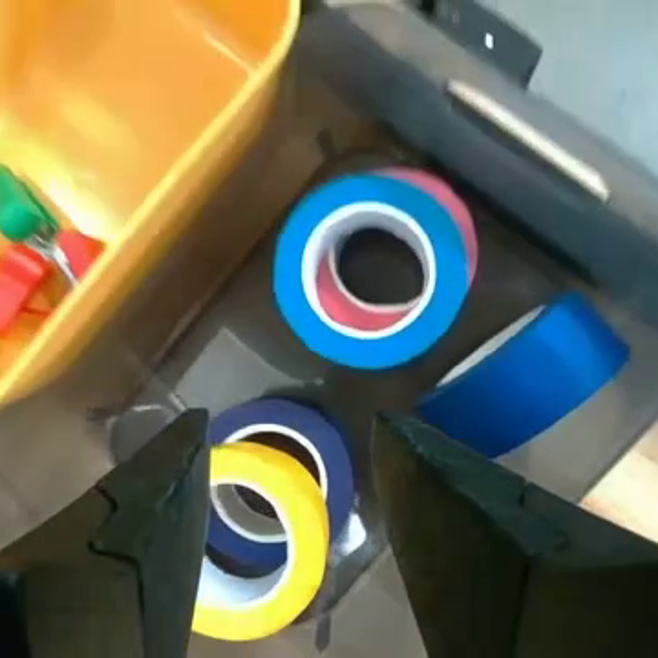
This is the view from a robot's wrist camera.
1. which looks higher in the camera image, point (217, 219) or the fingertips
In the camera image, point (217, 219) appears higher than the fingertips.
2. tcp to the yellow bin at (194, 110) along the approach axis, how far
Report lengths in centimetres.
Roughly 18cm.
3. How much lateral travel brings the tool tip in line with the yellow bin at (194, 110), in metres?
It's 0.03m to the left.
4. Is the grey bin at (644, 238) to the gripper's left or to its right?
The answer is right.
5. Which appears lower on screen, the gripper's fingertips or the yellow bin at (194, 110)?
In the photo, the gripper's fingertips appear lower than the yellow bin at (194, 110).
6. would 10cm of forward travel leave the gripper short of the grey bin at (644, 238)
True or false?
false
